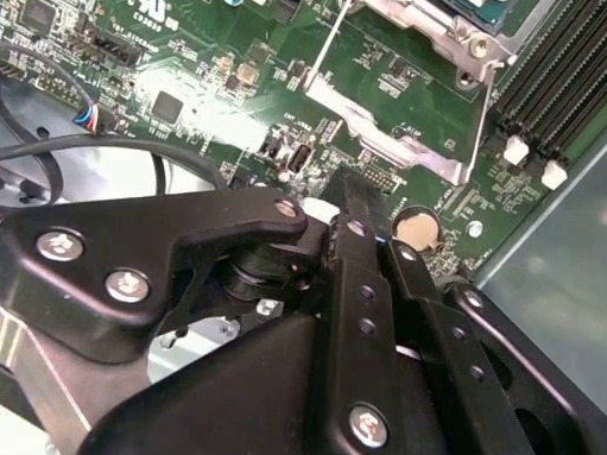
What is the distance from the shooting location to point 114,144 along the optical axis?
7.97 inches

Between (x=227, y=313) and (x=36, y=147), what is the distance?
13.7 centimetres

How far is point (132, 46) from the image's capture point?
7.53 inches

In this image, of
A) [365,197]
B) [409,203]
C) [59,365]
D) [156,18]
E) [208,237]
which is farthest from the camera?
[409,203]

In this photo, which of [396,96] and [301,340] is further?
[396,96]

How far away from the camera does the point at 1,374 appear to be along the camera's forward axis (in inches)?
2.95

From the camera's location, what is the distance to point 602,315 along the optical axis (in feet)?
0.510

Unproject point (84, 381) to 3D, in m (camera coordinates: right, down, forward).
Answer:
(-0.030, 0.021, 0.065)

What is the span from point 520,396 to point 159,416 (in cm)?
7.9

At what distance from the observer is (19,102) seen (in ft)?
0.715

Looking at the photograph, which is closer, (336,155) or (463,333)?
(463,333)

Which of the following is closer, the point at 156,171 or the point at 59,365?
the point at 59,365

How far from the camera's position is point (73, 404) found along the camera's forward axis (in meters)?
0.062

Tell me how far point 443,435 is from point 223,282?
0.059m

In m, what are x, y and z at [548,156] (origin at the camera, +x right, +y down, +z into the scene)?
(0.102, -0.030, 0.192)

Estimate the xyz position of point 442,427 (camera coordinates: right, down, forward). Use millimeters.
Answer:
(23, 33, 78)

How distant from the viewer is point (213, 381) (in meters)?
0.066

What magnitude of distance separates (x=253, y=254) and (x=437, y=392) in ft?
0.162

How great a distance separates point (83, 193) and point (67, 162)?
0.017 metres

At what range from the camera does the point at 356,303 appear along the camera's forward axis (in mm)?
87

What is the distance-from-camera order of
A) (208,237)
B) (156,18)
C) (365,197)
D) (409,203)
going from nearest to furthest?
1. (208,237)
2. (365,197)
3. (156,18)
4. (409,203)

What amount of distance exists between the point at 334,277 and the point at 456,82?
0.130 meters

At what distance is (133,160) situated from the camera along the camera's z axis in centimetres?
22.8
